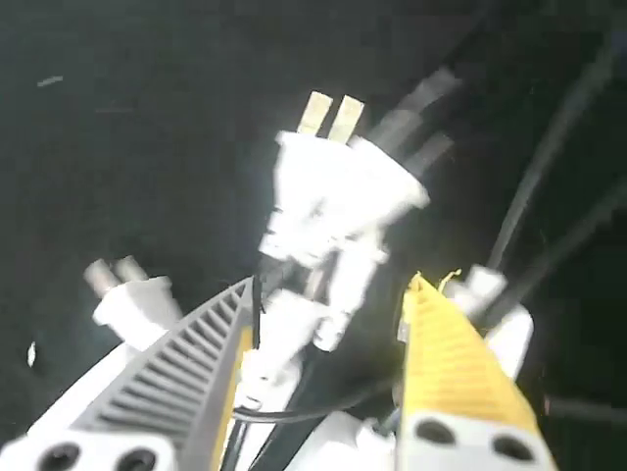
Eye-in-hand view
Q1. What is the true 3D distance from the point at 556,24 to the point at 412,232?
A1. Approximately 72 millimetres

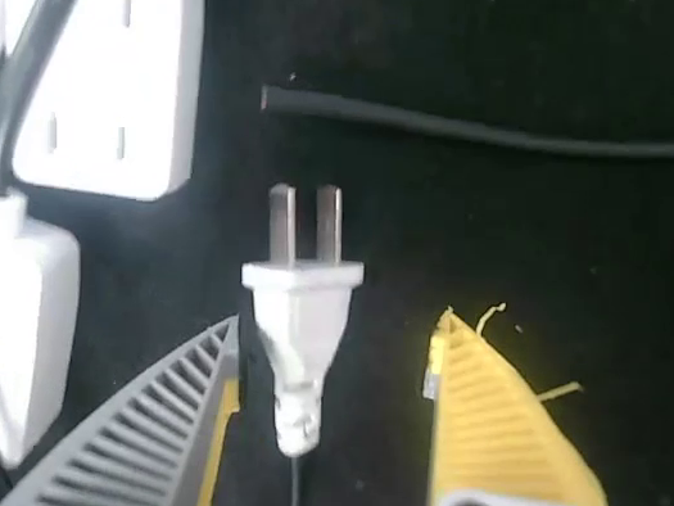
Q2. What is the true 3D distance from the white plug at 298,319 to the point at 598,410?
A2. Approximately 77 millimetres

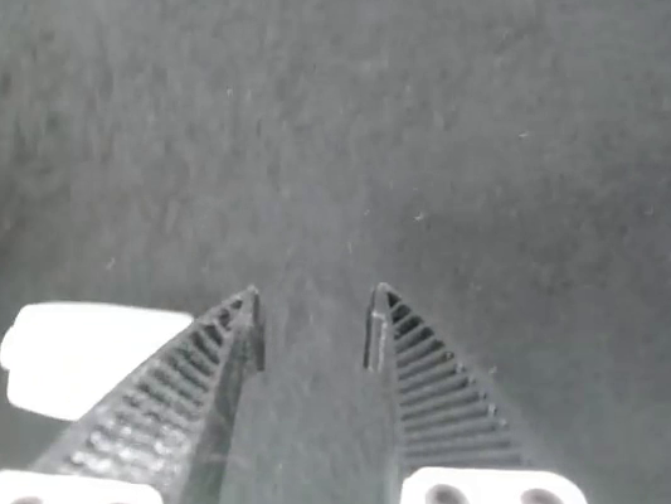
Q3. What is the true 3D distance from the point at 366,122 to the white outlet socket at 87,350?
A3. Approximately 104 millimetres

